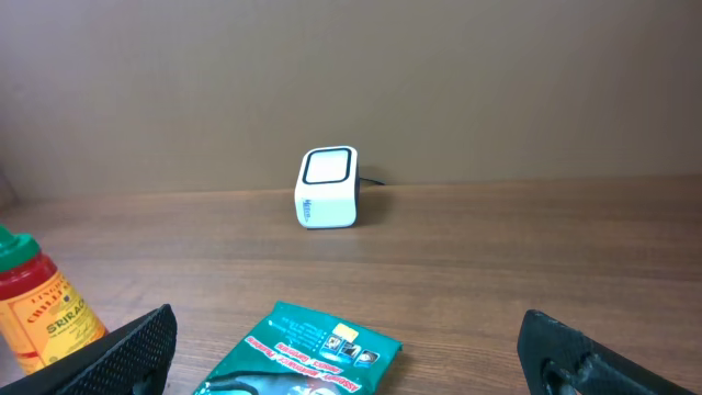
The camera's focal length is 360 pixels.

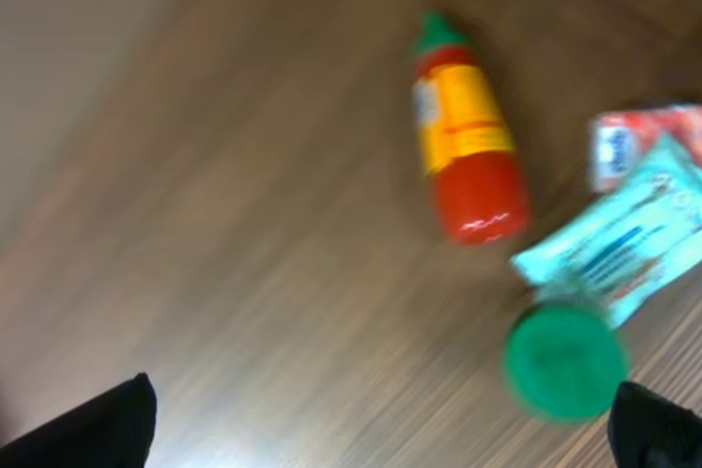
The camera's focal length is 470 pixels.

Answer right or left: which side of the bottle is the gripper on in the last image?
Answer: Left
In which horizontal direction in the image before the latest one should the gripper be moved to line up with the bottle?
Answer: Left
